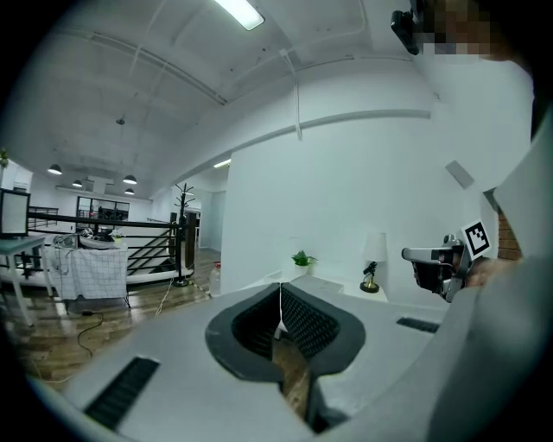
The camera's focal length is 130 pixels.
Out of pixel (356, 278) and pixel (160, 178), closest to the camera is pixel (356, 278).
For pixel (317, 252) versus pixel (206, 238), the deeper object is pixel (206, 238).
Of pixel (206, 122) and pixel (270, 121), the camera is closer to pixel (270, 121).
The actual distance between pixel (317, 252) and pixel (206, 122) is close to 3.3 metres.
Measured point to point, pixel (270, 121) and pixel (194, 162) are 1.8 metres apart.
Judging by eye, pixel (194, 162) is 2.3 metres from the camera.
